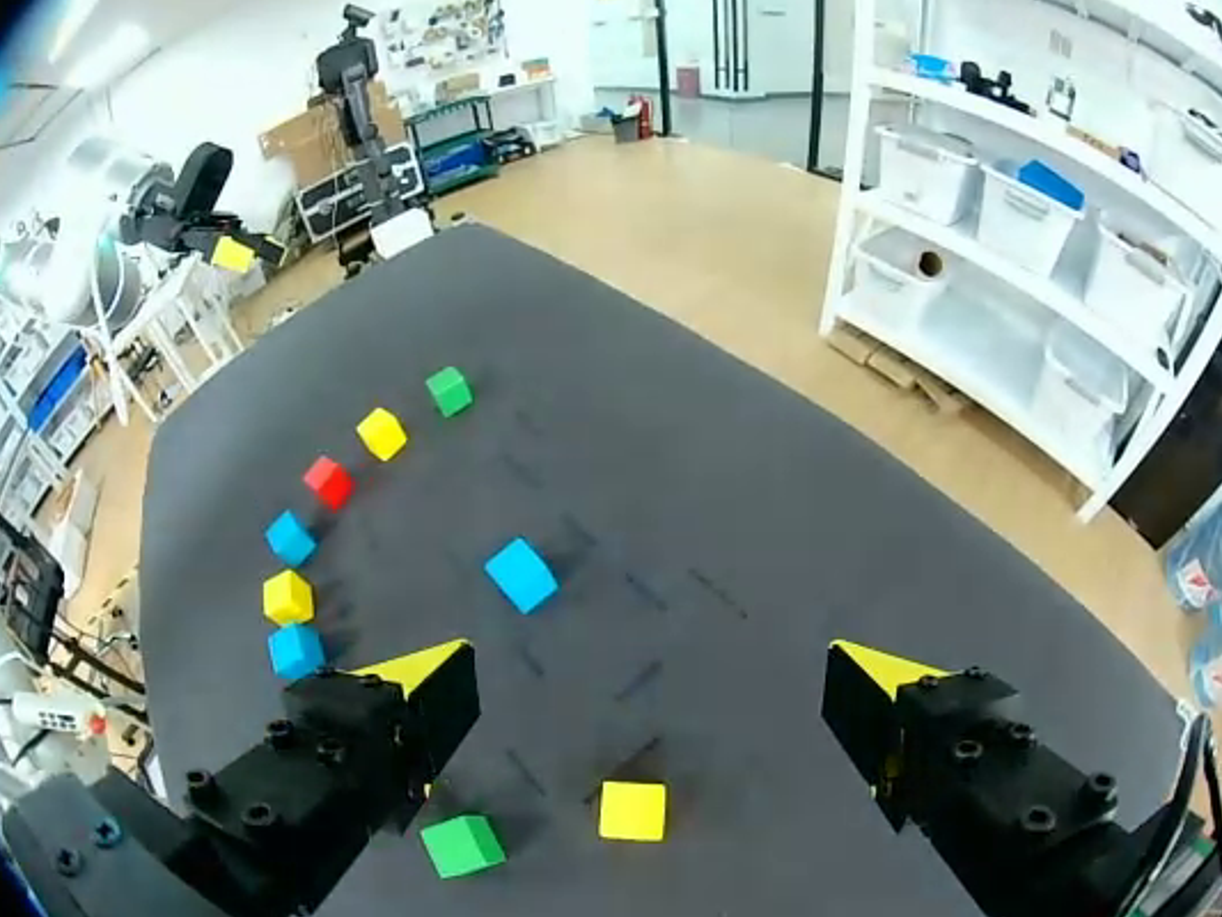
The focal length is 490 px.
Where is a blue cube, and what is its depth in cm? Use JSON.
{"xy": [519, 571], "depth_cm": 28.1}
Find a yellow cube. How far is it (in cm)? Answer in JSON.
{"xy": [633, 808], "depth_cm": 19.5}
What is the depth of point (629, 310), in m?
0.493
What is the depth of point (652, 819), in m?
0.191
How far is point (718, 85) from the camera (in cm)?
261.8
